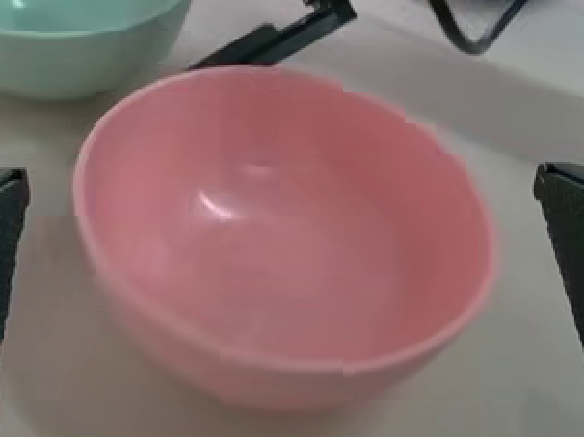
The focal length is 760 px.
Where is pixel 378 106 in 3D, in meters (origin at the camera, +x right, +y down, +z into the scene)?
(0.031, -0.041, 0.279)

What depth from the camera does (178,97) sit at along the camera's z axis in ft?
0.90

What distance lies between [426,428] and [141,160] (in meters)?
0.13

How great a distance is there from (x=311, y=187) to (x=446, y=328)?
0.10 metres

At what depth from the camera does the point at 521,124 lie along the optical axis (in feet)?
1.23

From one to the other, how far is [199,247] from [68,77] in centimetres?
10.0

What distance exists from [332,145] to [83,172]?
10.4 centimetres

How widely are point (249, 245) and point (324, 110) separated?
58mm

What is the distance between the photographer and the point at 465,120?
1.217 ft

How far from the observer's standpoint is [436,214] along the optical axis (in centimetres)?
26.8

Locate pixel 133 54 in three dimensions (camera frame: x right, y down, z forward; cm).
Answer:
(-6.9, -7.2, 32.5)

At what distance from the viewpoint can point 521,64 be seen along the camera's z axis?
16.47 inches

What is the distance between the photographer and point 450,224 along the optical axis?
10.28 inches

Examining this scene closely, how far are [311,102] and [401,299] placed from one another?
0.08 meters

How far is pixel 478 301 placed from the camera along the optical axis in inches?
8.62

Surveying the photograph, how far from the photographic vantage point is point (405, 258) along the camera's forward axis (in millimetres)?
275

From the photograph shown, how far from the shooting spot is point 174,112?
10.86 inches

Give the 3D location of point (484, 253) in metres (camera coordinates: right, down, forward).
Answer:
(0.057, 0.010, 0.236)
